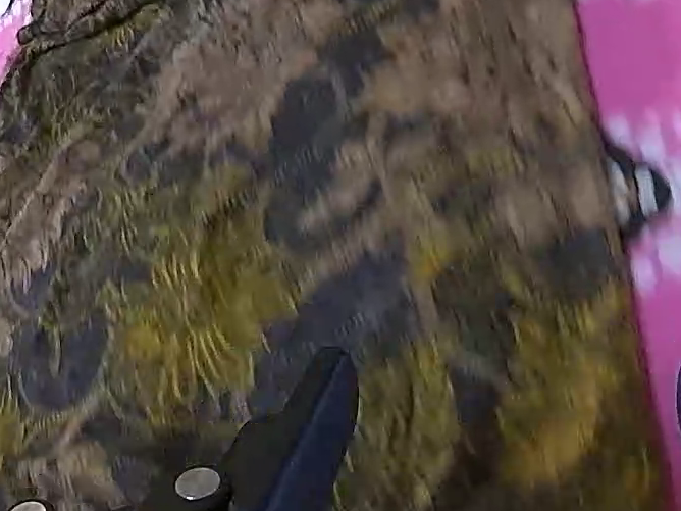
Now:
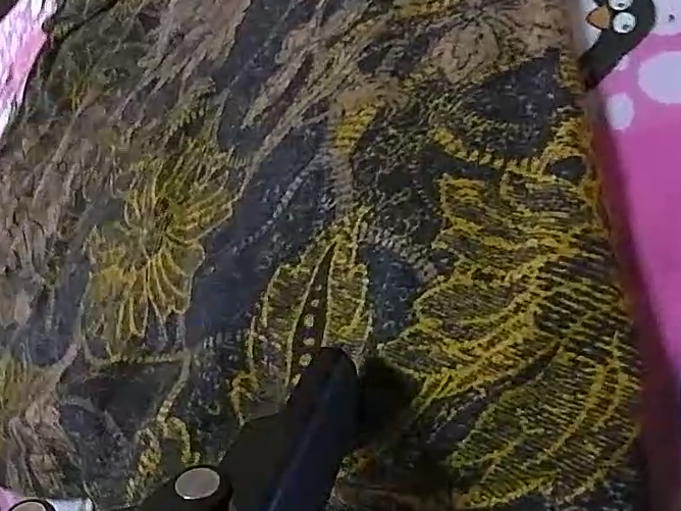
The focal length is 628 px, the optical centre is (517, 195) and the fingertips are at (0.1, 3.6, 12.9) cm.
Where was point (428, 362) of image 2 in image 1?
[508, 454]
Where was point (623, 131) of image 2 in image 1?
[645, 291]
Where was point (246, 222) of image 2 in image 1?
[321, 326]
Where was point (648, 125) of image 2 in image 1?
[664, 289]
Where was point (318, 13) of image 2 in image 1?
[375, 134]
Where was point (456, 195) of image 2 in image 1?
[526, 336]
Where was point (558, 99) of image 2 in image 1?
[606, 269]
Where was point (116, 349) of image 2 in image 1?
[159, 412]
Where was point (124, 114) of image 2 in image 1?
[130, 166]
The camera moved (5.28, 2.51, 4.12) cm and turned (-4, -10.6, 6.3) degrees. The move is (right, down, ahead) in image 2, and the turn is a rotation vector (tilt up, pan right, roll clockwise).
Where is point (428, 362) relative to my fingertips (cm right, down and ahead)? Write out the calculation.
Same point in image 1: (508, 454)
Lens distortion: noticeable, but triangulation still works here
Without the rotation = (508, 454) rotated by (4, 10.6, -6.3) degrees = (650, 401)
Shift in x = 650 − 428 = 222 px
Pixels from centre = 650 − 517 = 133 px
Depth = (focal length × move right − pixels from centre × move ahead) ÷ shift = (628 × 5.28 − 133 × 4.12) ÷ 222 = (3315.84 − 547.96) ÷ 222 = 2767.88 ÷ 222 = 12.5 cm
Right of the camera = (x − centre x) × depth ÷ focal length = (428 − 517) × 12.5 ÷ 628 = -1.8 cm
Down from the camera = (y − centre y) × depth ÷ focal length = (362 − 195) × 12.5 ÷ 628 = 3.3 cm
Offset = (right, down, depth) − fingertips = (-1.8, 3.3, 12.5) − (0.1, 3.6, 12.9) = (-1.9, -0.3, -0.4) cm
Between the fingers? yes
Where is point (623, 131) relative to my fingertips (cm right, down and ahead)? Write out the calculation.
Same point in image 1: (645, 291)
Lens distortion: small
Without the rotation = (645, 291) rotated by (4, 10.6, -6.3) degrees = (779, 229)
Shift in x = 779 − 623 = 156 px
Pixels from centre = 779 − 517 = 262 px
Depth = (focal length × move right − pixels from centre × move ahead) ÷ shift = (628 × 5.28 − 262 × 4.12) ÷ 156 = (3315.84 − 1079.44) ÷ 156 = 2236.4 ÷ 156 = 14.3 cm
Right of the camera = (x − centre x) × depth ÷ focal length = (623 − 517) × 14.3 ÷ 628 = 2.4 cm
Down from the camera = (y − centre y) × depth ÷ focal length = (131 − 195) × 14.3 ÷ 628 = -1.5 cm
Offset = (right, down, depth) − fingertips = (2.4, -1.5, 14.3) − (0.1, 3.6, 12.9) = (2.3, -5.1, 1.4) cm
Between the fingers? no
